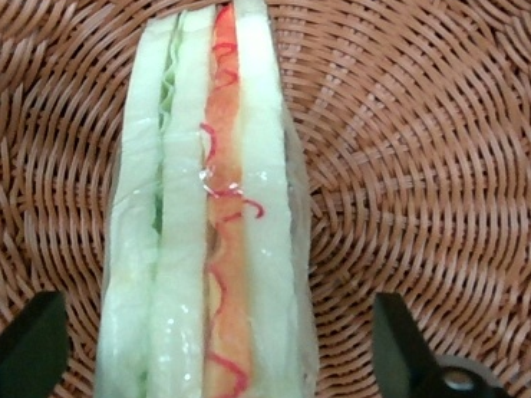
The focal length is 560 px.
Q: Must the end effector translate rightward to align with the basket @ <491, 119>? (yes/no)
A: Yes
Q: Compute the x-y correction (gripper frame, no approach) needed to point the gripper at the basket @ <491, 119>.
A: 10.2 cm right, then 4.5 cm up
